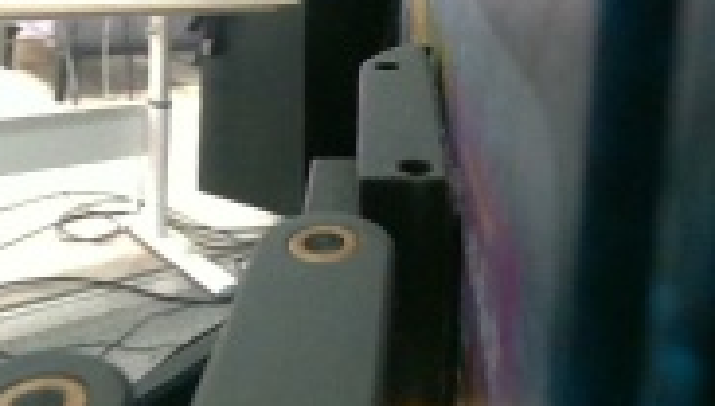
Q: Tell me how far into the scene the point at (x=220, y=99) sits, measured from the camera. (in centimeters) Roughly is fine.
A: about 226 cm
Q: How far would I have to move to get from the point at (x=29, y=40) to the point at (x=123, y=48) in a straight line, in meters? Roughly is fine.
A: about 1.33 m
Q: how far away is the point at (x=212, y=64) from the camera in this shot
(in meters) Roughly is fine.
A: about 2.25 m
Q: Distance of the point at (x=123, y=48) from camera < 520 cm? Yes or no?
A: yes
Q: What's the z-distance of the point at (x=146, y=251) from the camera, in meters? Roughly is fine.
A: about 2.26 m
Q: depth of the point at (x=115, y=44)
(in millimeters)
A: about 2791 mm
